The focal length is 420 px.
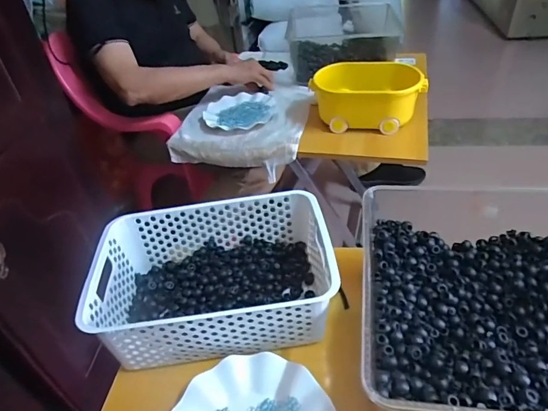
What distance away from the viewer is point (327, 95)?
0.921m

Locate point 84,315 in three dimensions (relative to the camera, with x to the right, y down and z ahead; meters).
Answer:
(-0.222, 0.130, 0.492)

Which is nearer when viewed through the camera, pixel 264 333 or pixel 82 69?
pixel 264 333

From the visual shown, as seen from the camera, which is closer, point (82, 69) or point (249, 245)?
point (249, 245)

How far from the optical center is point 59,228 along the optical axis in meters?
0.841

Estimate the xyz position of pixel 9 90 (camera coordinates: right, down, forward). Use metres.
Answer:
(-0.431, -0.187, 0.682)

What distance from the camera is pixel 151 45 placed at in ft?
3.776

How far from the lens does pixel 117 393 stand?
53.2cm

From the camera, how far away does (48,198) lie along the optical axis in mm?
792

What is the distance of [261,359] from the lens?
0.518 metres

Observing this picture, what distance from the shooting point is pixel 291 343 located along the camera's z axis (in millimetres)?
538

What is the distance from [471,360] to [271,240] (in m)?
0.332

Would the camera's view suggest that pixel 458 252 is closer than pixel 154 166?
Yes

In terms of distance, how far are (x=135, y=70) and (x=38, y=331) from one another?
62.3 centimetres

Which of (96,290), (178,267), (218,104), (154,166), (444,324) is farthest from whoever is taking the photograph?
(154,166)

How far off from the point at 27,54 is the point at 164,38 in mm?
540

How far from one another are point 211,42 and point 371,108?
27.92 inches

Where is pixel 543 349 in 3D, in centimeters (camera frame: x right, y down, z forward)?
(29.5, 15.8, 45.6)

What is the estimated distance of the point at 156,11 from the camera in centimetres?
118.8

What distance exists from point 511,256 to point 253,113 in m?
0.668

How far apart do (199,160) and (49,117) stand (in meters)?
0.322

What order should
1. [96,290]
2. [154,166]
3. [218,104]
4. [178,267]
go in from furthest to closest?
[154,166], [218,104], [178,267], [96,290]

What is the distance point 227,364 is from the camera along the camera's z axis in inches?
20.41
